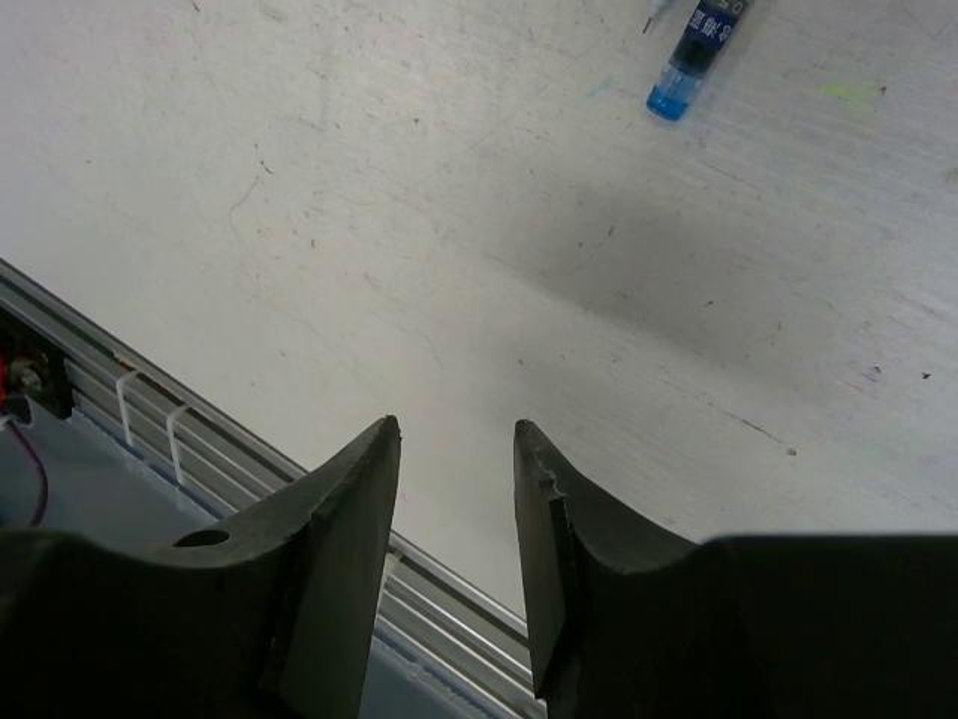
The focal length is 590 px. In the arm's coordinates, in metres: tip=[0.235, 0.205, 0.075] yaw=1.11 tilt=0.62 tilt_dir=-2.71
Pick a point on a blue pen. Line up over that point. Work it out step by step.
Blue pen: at (710, 29)
Where the gripper would land: (553, 337)
Offset right in the image ≈ 0.036 m
Offset up in the image ≈ 0.091 m
Image right, in the arm's axes = (cos(yaw), sin(yaw)) = (cos(1.11), sin(1.11)) = (0.445, 0.896)
Image up, in the arm's axes = (-sin(yaw), cos(yaw)) = (-0.896, 0.445)
Move = offset right · image right + offset up · image up = 0.036 · (0.445, 0.896) + 0.091 · (-0.896, 0.445) = (-0.066, 0.073) m
Goal = tip + move = (0.235, 0.205) + (-0.066, 0.073) = (0.169, 0.278) m
Distance to move = √((-0.066)² + 0.073²) = 0.098 m
Lined up before moving (within 0.02 m)? 0.098 ≥ 0.02, so no
